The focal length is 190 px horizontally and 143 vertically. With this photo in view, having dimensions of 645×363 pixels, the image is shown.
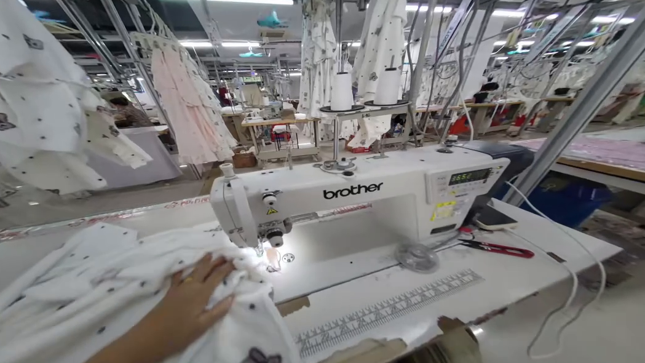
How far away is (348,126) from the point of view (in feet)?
8.96

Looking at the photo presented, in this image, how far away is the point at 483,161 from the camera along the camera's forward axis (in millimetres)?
331

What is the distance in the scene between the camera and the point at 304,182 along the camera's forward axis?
9.89 inches

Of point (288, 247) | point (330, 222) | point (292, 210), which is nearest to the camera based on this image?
point (292, 210)

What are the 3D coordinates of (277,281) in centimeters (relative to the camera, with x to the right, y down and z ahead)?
(-7.5, 21.5, 32.1)

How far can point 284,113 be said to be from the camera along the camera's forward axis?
2.08m

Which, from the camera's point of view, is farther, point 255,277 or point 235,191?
point 255,277

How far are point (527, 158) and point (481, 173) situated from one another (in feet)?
0.40

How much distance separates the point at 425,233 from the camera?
0.41 m

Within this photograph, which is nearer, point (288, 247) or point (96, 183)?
point (288, 247)

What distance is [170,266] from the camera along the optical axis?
12.35 inches

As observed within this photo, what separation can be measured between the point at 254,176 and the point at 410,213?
0.917 feet

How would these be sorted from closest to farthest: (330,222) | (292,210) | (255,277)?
(292,210), (255,277), (330,222)

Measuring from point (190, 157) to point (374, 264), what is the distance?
6.551ft

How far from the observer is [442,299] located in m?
0.31

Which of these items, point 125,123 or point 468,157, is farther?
point 125,123

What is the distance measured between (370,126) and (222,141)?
1.48 metres

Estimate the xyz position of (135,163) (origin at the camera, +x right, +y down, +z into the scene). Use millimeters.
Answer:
(-638, -82, 598)

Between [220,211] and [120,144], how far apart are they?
664 mm

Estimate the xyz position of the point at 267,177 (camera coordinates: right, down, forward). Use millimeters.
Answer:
(-77, -7, 262)

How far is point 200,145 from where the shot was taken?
66.04 inches

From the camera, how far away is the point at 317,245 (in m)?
0.39

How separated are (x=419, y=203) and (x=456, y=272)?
6.22 inches
